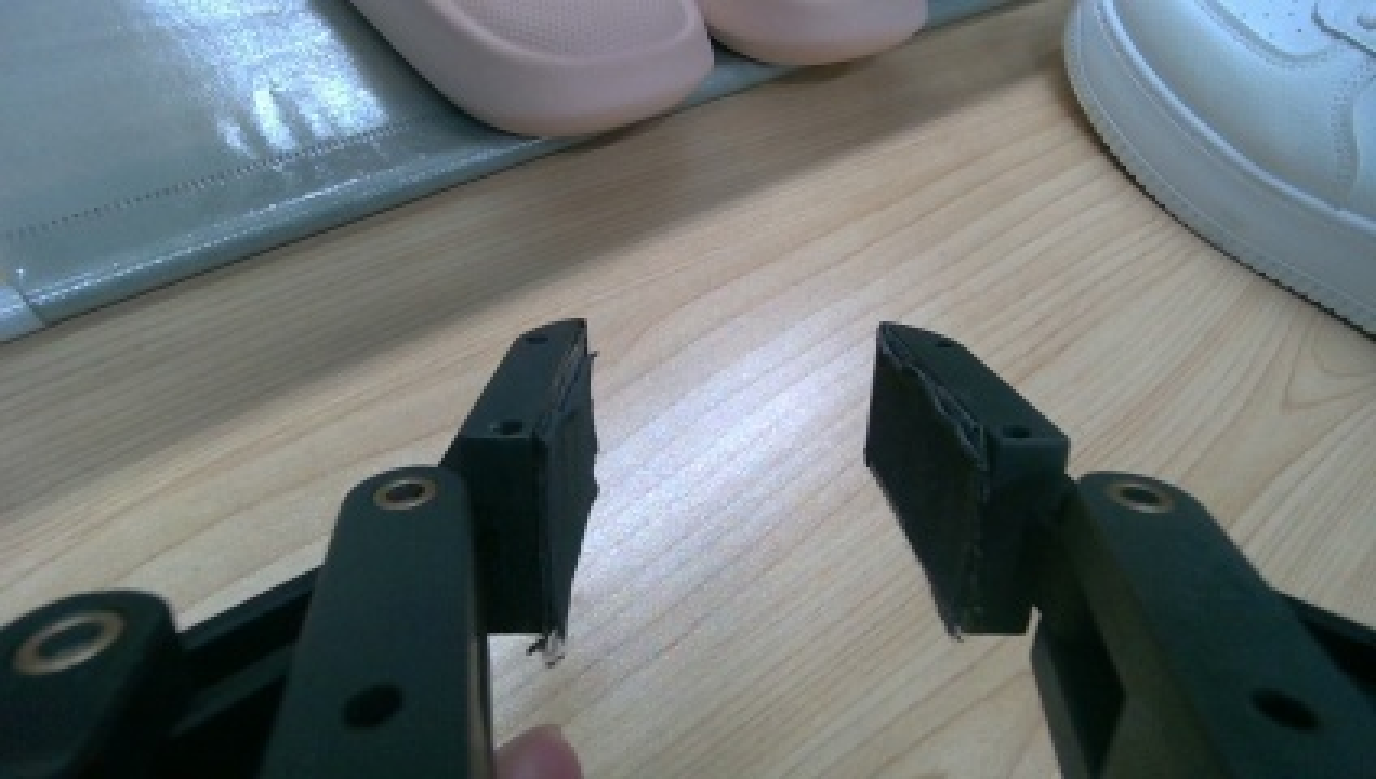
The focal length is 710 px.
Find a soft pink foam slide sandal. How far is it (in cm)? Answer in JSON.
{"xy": [553, 66], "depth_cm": 19.4}
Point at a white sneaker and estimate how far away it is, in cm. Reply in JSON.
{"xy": [1225, 86], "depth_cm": 25.0}
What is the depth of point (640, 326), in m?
0.197
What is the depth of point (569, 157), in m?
0.227
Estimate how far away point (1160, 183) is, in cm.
27.0
